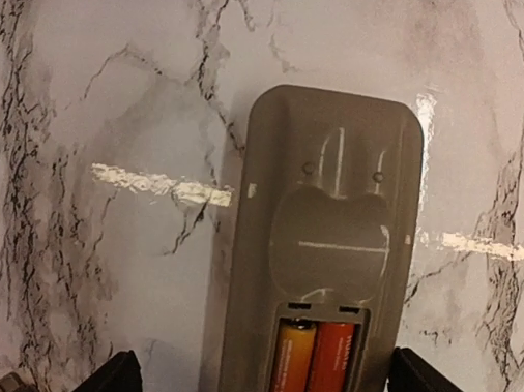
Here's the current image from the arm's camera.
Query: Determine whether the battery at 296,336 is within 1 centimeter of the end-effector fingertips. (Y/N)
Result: N.
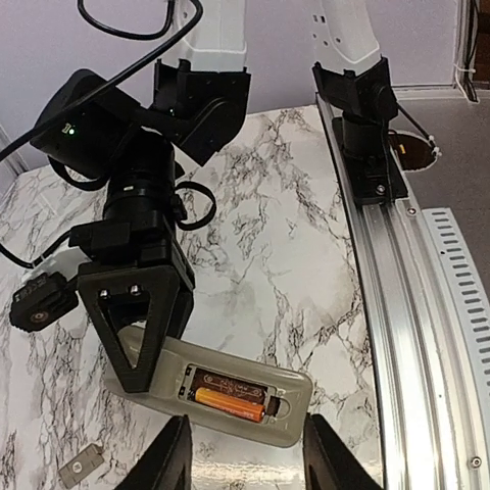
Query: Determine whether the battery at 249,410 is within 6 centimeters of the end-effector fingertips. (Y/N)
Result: N.
